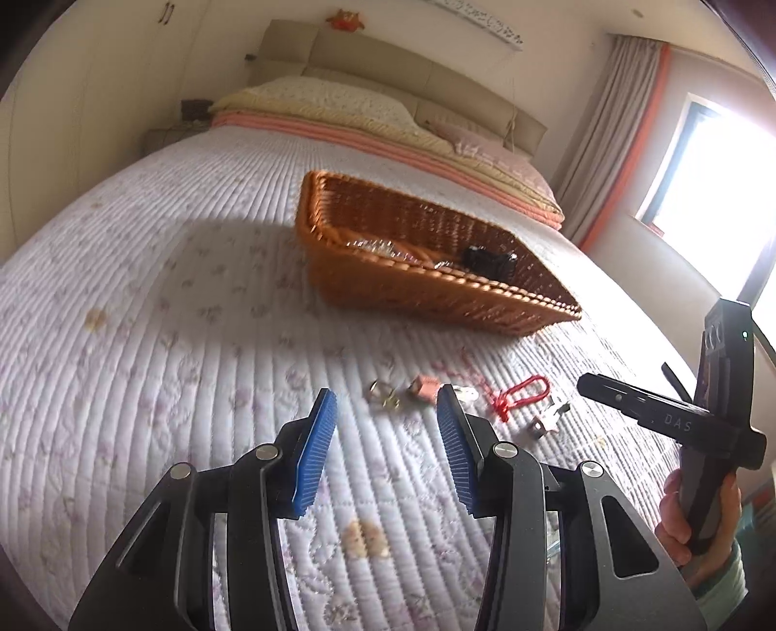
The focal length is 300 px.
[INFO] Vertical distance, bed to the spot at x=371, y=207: 0.04m
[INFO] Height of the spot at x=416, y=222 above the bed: 0.04m
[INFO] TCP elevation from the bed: 0.04m
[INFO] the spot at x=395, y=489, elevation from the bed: 0.00m
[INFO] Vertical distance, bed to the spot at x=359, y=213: 0.03m
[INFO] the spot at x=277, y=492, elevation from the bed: 0.06m
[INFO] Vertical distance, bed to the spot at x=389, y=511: 0.00m
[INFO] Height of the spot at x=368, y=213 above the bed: 0.03m
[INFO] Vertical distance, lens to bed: 0.14m
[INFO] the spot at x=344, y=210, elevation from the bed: 0.03m
